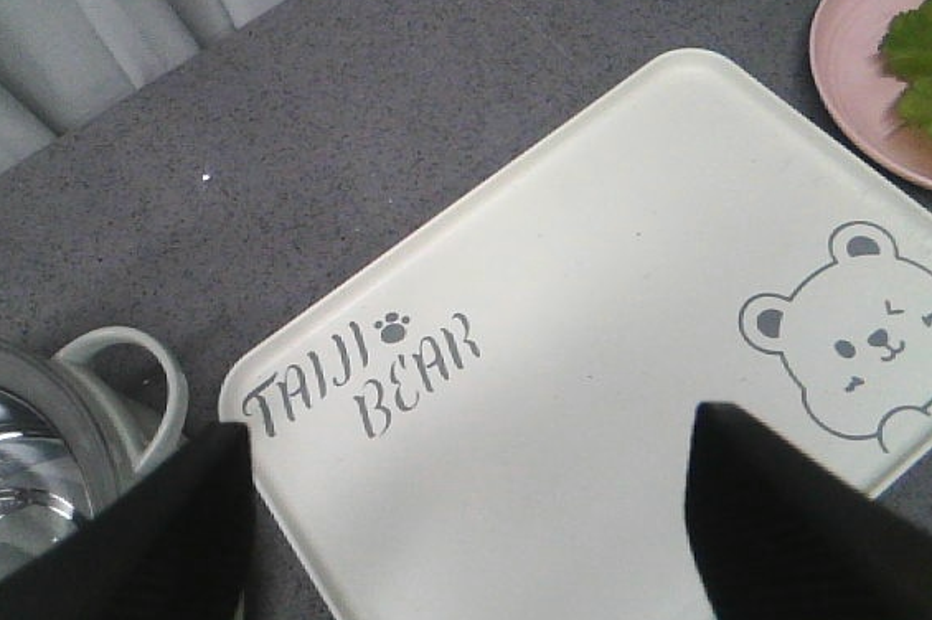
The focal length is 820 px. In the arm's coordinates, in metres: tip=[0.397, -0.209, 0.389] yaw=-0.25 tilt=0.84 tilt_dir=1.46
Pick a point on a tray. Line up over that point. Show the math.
Tray: at (469, 422)
Where the gripper would land: (544, 597)
Gap right in the picture ≈ -0.037 m
Gap up in the picture ≈ 0.087 m
Picture right, in the arm's axes = (cos(yaw), sin(yaw)) = (cos(-0.25), sin(-0.25)) = (0.969, -0.247)
Picture up, in the arm's axes = (-sin(yaw), cos(yaw)) = (0.247, 0.969)
Move = gap right * picture right + gap up * picture up = -0.037 * (0.969, -0.247) + 0.087 * (0.247, 0.969) = (-0.014, 0.093) m
Goal = tip + move = (0.397, -0.209) + (-0.014, 0.093) = (0.383, -0.116) m
Distance to move = sqrt((-0.014)^2 + 0.093^2) = 0.094 m
Lined up already (within 0.02 m)? 0.094 >= 0.02, so no
